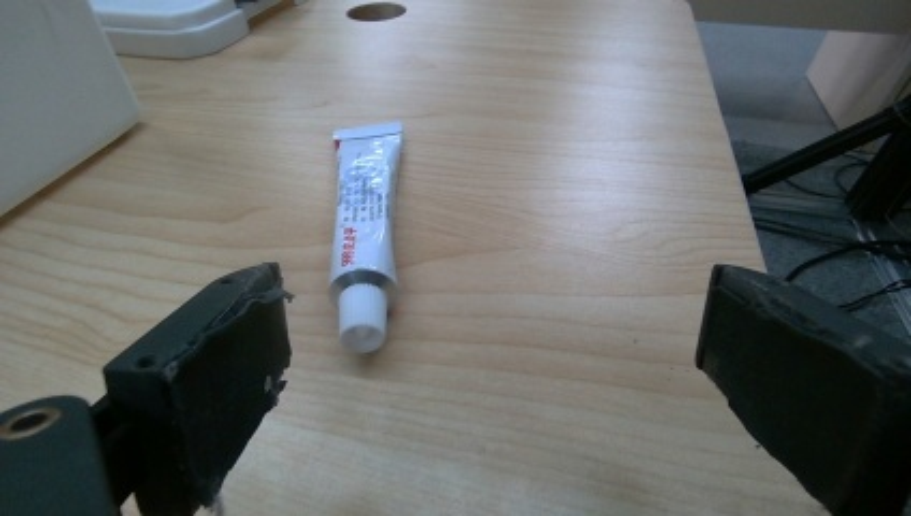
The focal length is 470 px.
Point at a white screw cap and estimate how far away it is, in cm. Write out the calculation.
Position in the image: (362, 299)
Edge pixels: (362, 284), (362, 351)
Apparent size = 351 − 284 = 67 px
Physical size ≈ 2.0 cm
Depth = focal length × physical size / apparent size = 470 × 2.0 / 67 = 14.0 cm
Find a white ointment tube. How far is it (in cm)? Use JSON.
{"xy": [368, 145], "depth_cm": 21.8}
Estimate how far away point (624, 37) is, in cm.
33.5
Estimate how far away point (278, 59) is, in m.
0.324
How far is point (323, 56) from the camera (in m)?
0.324
